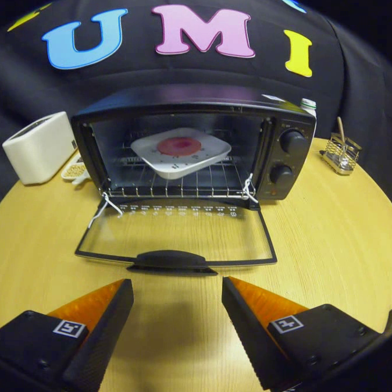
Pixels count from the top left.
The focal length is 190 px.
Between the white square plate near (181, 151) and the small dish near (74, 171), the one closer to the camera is the white square plate.
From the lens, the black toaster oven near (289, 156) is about twenty-six centimetres away.
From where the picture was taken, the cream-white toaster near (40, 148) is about thirty-four centimetres away.
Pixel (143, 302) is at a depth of twenty centimetres.
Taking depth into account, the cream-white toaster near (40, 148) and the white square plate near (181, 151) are thirty-six centimetres apart.
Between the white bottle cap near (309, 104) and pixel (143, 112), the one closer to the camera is pixel (143, 112).
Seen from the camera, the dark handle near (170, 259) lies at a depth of twenty centimetres.
